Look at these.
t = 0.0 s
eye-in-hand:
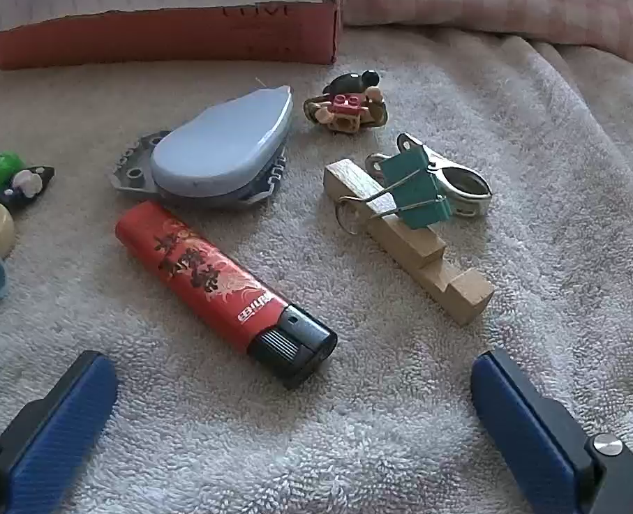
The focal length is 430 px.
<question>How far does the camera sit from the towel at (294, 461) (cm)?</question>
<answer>9.6 cm</answer>
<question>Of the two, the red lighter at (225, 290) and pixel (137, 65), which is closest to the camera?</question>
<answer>the red lighter at (225, 290)</answer>
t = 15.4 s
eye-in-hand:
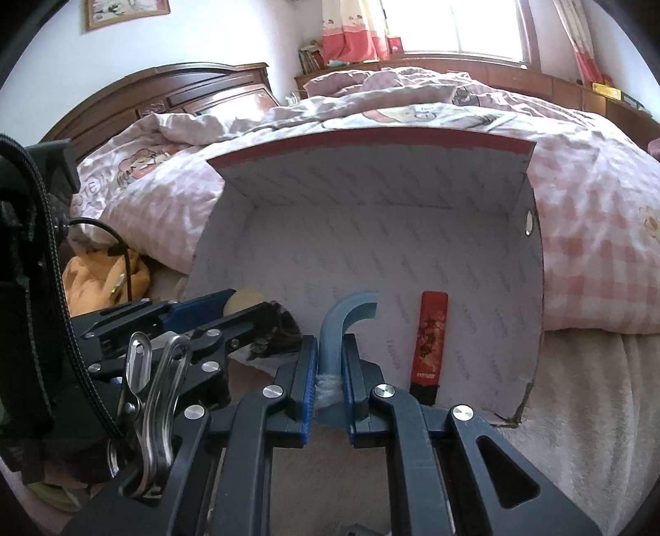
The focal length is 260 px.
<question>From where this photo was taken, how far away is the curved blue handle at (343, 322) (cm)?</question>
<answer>11.9 cm</answer>
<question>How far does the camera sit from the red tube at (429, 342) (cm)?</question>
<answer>16.0 cm</answer>
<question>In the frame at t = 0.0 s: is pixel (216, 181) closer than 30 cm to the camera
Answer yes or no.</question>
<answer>yes</answer>
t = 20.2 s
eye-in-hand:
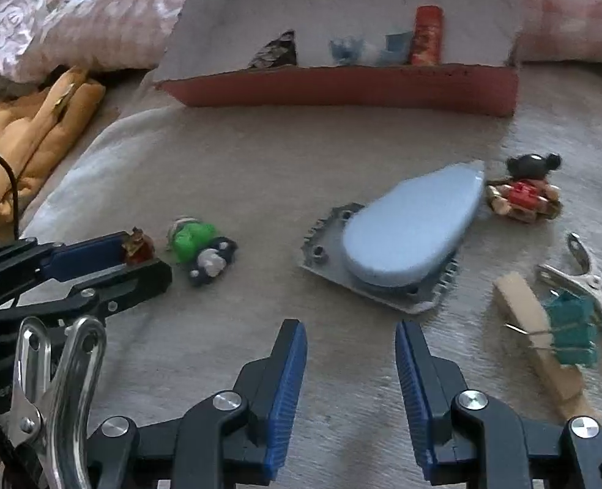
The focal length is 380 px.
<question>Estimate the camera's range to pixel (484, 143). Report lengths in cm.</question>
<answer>18.6 cm</answer>
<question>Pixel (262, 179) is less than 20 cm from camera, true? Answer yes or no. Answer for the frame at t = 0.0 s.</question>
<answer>yes</answer>
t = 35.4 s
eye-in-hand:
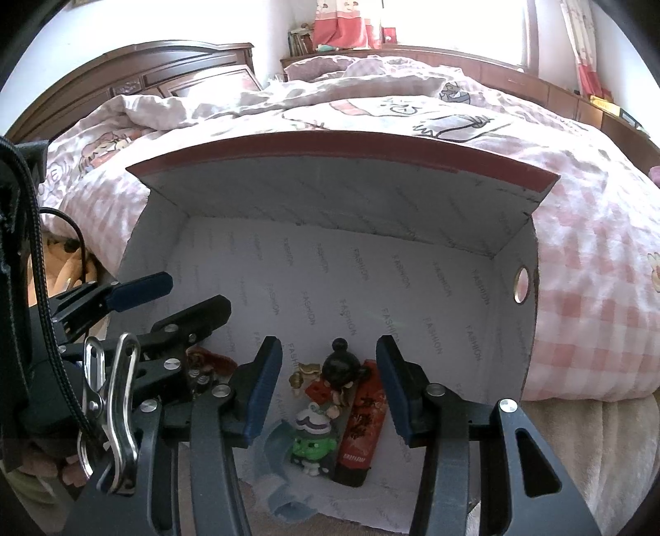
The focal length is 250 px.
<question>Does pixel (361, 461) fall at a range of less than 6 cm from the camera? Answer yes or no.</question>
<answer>no</answer>
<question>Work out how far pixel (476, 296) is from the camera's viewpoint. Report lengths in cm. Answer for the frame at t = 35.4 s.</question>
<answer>13.9 cm</answer>
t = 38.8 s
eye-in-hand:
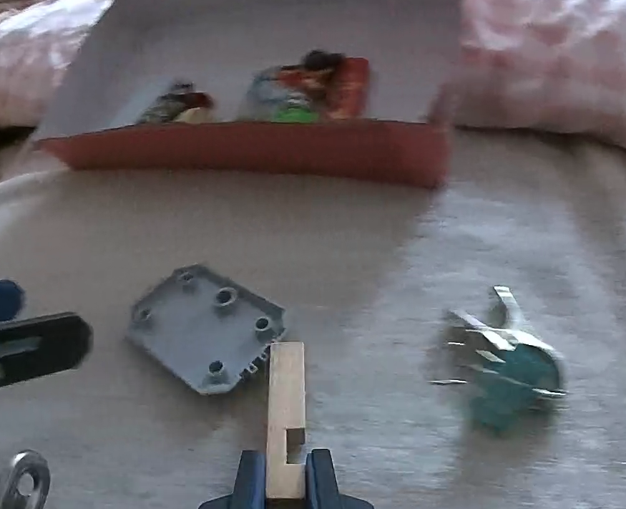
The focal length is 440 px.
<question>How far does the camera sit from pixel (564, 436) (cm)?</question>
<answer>11.7 cm</answer>
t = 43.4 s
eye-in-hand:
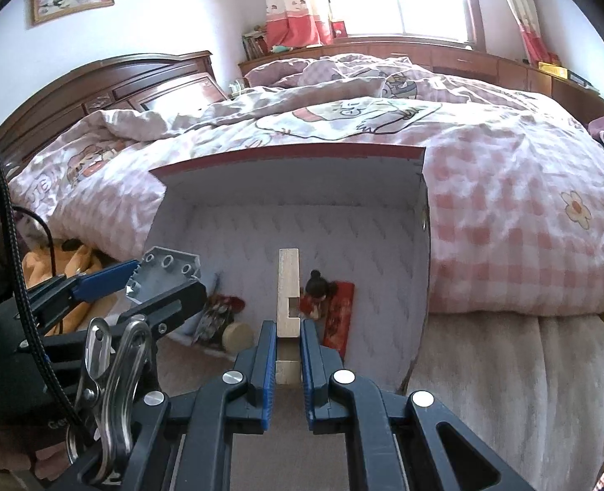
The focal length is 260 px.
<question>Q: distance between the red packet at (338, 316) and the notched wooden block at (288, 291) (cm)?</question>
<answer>8.7 cm</answer>
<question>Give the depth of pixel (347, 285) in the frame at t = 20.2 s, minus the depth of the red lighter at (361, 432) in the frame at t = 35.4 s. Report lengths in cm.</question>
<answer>3.1 cm</answer>
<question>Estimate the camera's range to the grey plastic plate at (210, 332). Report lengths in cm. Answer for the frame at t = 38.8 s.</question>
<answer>16.0 cm</answer>
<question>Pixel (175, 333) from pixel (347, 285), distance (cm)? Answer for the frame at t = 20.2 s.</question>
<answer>8.9 cm</answer>
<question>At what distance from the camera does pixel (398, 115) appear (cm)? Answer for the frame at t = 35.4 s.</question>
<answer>24.1 cm</answer>
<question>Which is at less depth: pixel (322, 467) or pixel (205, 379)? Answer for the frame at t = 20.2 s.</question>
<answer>pixel (322, 467)</answer>
